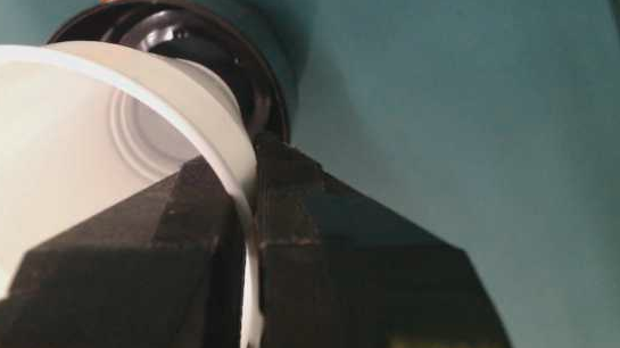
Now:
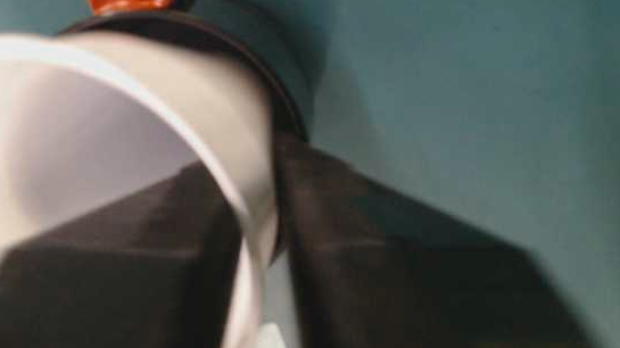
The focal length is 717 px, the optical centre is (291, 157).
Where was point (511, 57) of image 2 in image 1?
[475, 42]
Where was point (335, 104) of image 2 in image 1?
[318, 86]
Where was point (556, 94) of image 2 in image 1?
[518, 75]
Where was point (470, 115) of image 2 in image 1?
[440, 95]
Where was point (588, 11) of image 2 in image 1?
[544, 0]
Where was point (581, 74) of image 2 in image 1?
[540, 57]
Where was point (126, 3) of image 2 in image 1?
out of view
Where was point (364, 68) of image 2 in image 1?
[343, 54]
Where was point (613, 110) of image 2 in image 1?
[570, 89]
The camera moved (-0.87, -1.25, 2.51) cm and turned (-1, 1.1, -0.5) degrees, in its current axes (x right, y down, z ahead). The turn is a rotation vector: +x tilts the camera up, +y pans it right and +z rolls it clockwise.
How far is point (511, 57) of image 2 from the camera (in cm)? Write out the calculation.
In image 1: (475, 42)
Lens distortion: small
With the camera's turn undone = (475, 42) rotated by (1, -1.1, 0.5) degrees = (462, 31)
Disparity in x = 462 - 511 = -49 px
Pixels from centre = 462 - 291 = 171 px
Depth = (focal length * move right - pixels from centre * move ahead) / disparity = (717 * (-0.87) - 171 * 2.51) / (-49) = (-623.79 - 429.21) / (-49) = -1053 / (-49) = 21.5 cm
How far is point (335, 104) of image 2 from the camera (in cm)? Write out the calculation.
In image 1: (318, 86)
Lens distortion: small
With the camera's turn undone = (318, 86) rotated by (1, -1.1, 0.5) degrees = (305, 74)
Disparity in x = 305 - 335 = -30 px
Pixels from centre = 305 - 291 = 14 px
Depth = (focal length * move right - pixels from centre * move ahead) / disparity = (717 * (-0.87) - 14 * 2.51) / (-30) = (-623.79 - 35.14) / (-30) = -658.93 / (-30) = 22.0 cm
